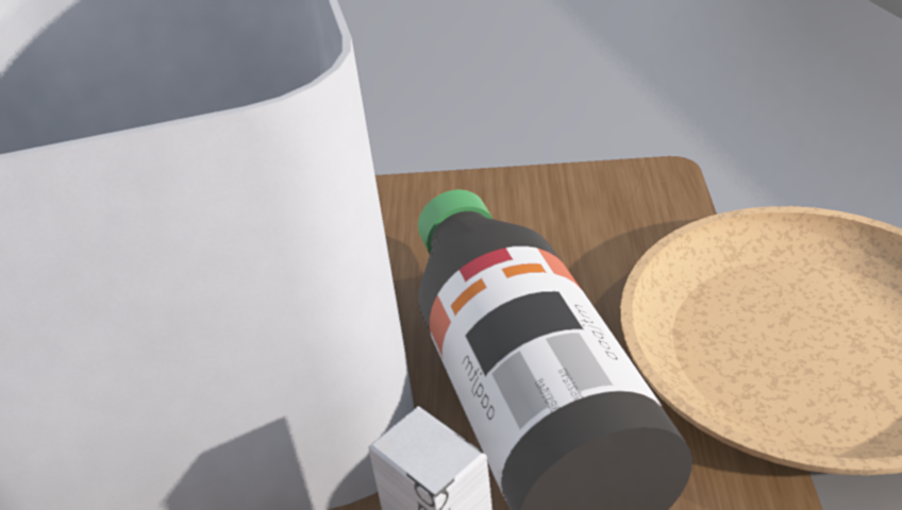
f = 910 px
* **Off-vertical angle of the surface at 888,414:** 90 degrees
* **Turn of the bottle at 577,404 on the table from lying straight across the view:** 72 degrees
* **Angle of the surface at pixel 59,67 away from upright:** 0 degrees
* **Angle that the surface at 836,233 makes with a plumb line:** 44 degrees
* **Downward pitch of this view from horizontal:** 38 degrees
